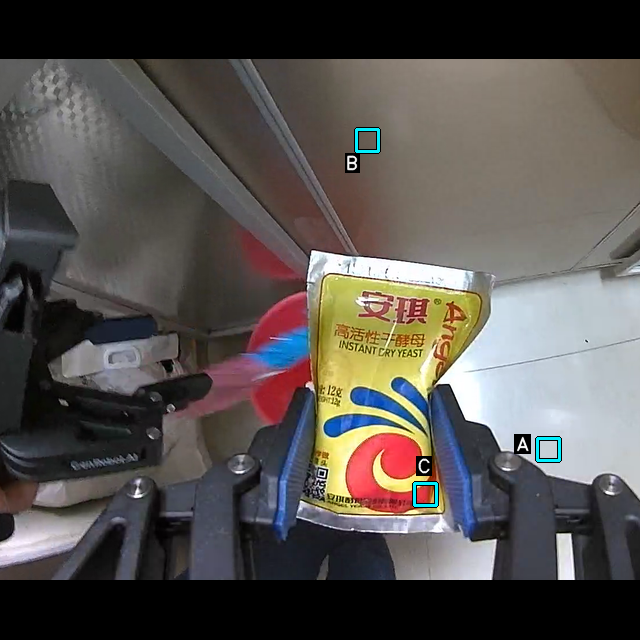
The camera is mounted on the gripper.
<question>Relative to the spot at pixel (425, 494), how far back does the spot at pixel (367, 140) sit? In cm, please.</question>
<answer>11.1 cm</answer>
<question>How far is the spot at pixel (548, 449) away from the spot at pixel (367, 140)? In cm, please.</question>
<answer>65.6 cm</answer>
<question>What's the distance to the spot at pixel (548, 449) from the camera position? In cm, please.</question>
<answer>55.0 cm</answer>
